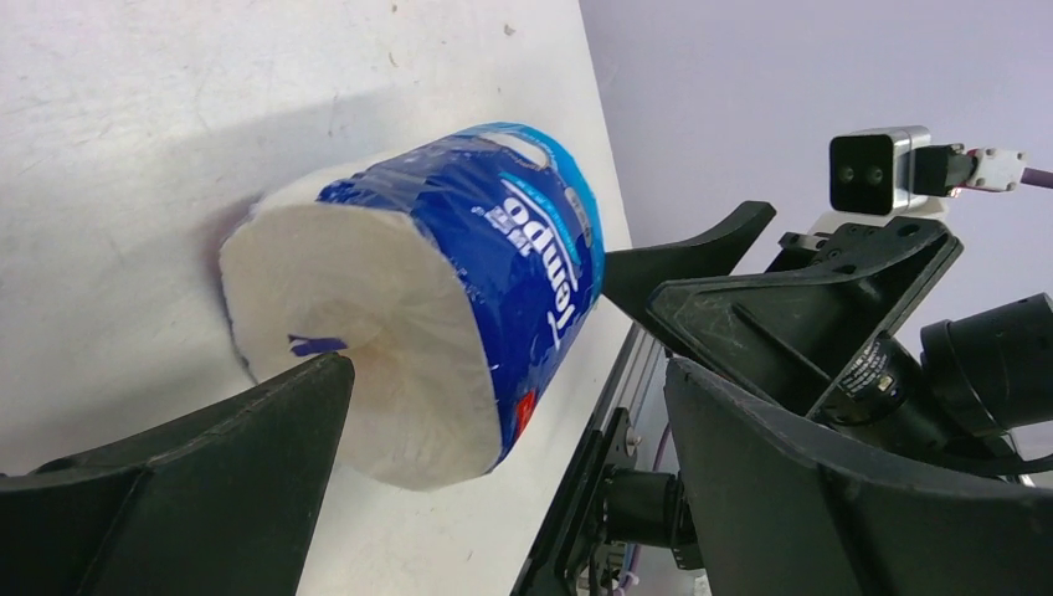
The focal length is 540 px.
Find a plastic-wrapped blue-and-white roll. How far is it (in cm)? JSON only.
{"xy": [415, 263], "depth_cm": 13.9}
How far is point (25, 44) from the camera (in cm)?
14.0
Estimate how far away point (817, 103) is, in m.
0.515
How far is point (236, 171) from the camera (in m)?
0.191
